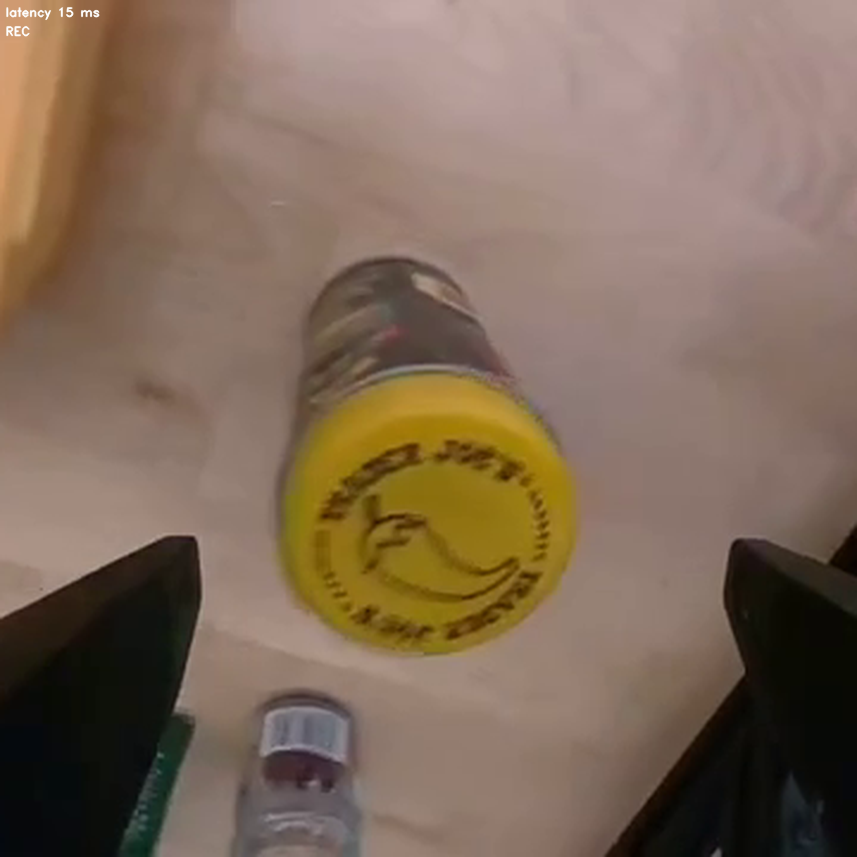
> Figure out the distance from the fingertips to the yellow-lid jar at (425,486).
1.5 centimeters.
